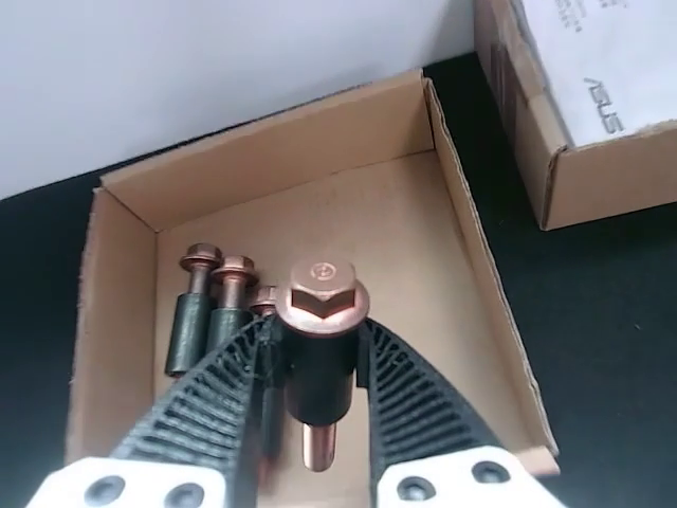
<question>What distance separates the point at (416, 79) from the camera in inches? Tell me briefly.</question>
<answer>Relative to the camera, the point at (416, 79) sits at a depth of 7.8in.</answer>
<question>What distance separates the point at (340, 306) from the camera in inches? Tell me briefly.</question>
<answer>Relative to the camera, the point at (340, 306) sits at a depth of 4.5in.</answer>
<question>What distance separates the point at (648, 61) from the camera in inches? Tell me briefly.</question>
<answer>Relative to the camera, the point at (648, 61) sits at a depth of 6.8in.</answer>
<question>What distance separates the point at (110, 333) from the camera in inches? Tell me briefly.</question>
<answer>Relative to the camera, the point at (110, 333) sits at a depth of 8.0in.</answer>
